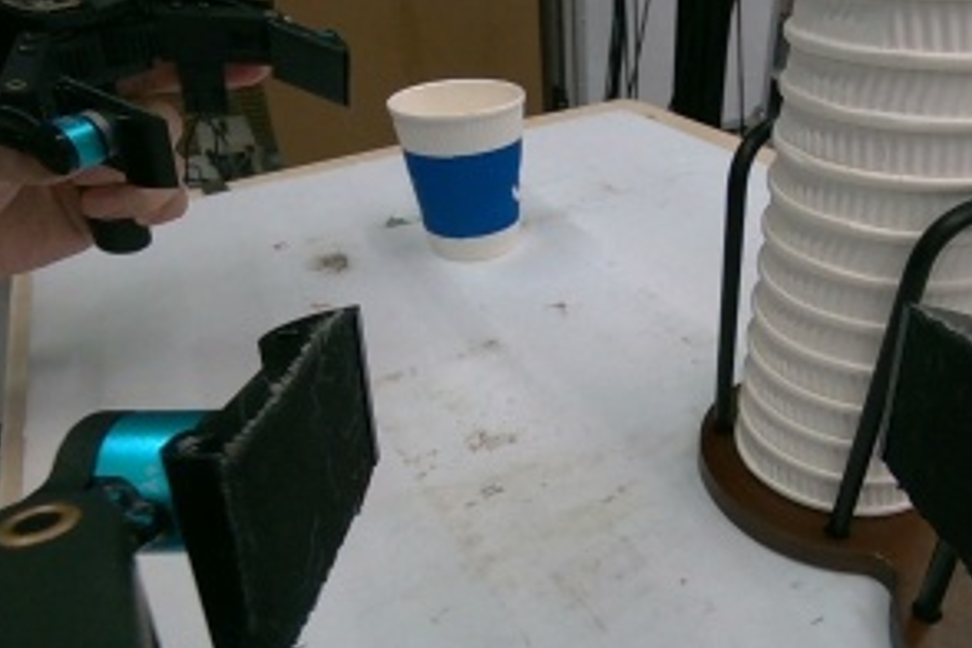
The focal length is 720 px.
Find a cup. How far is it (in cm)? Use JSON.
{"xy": [457, 143], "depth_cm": 39.6}
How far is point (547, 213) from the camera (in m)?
0.50
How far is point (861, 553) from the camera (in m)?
0.24
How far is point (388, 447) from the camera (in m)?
0.31
